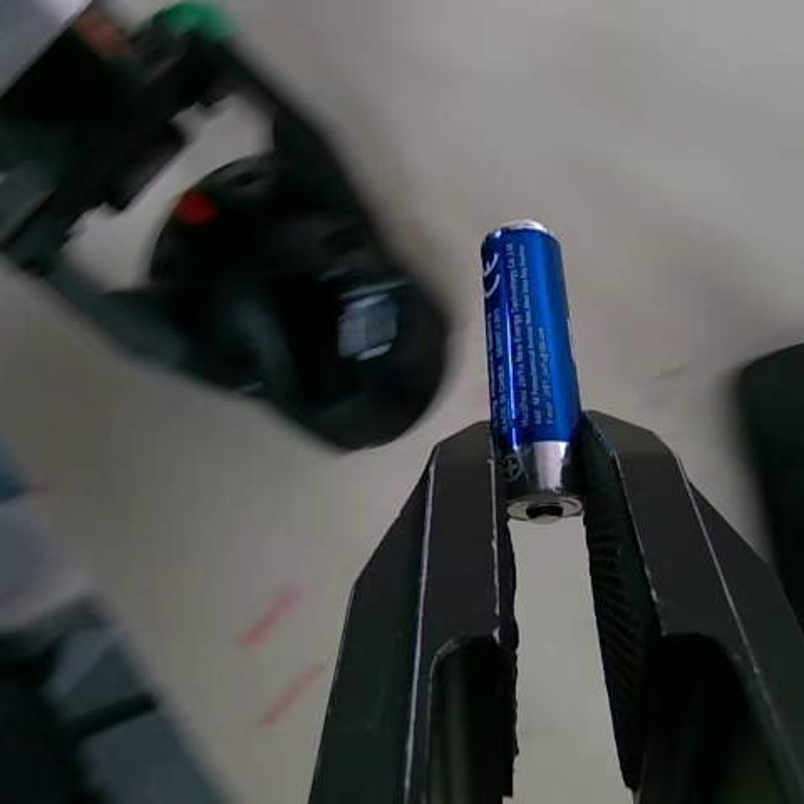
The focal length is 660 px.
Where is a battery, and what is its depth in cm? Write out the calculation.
Location: (523, 360)
Endpoints: (487, 374), (574, 369)
Size in the image = √((574 - 487)² + (374 - 369)²) = 87 px
Physical size ≈ 1.4 cm
Distance from the camera = focal length × physical size / size in the image = 660 × 1.4 / 87 = 10.6 cm
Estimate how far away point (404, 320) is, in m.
0.187
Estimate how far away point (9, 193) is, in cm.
16.0
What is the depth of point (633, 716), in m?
0.064
